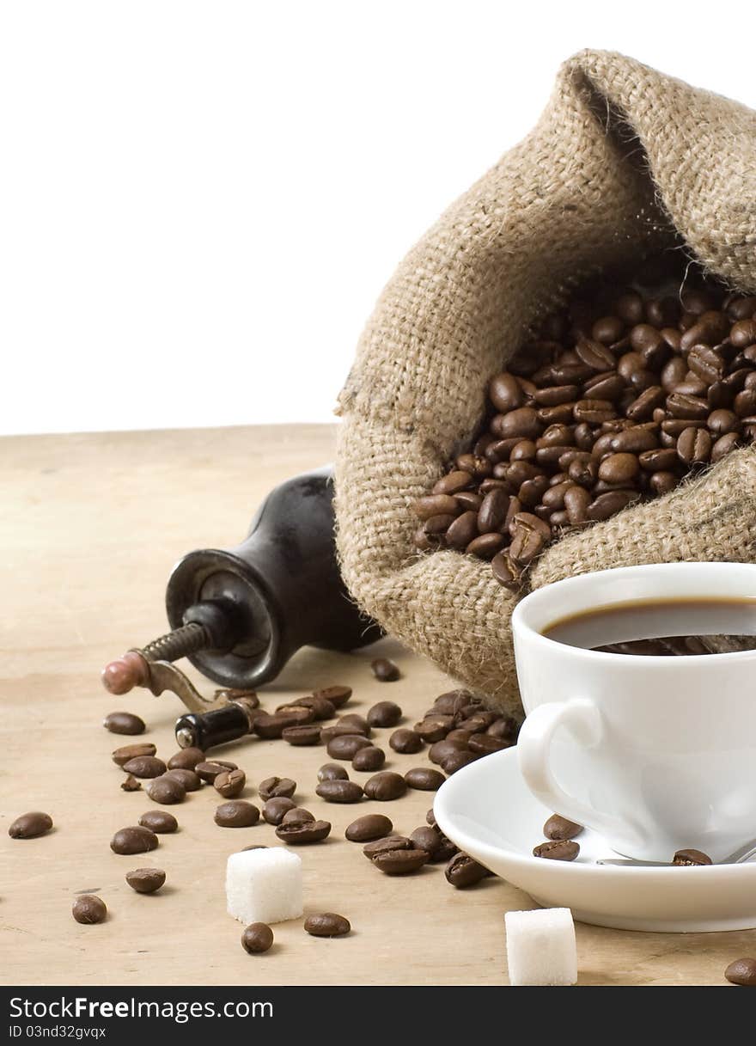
What's the z-distance of the white sugar cube located at (542, 946) from the camera?
About 503 millimetres.
I need to know if the antique coffee grinder is closer than 1000 millimetres to the camera.
Yes.
Distance to pixel (68, 537) exceeds distance to the cup handle located at (540, 769) by how much?
About 439 millimetres.
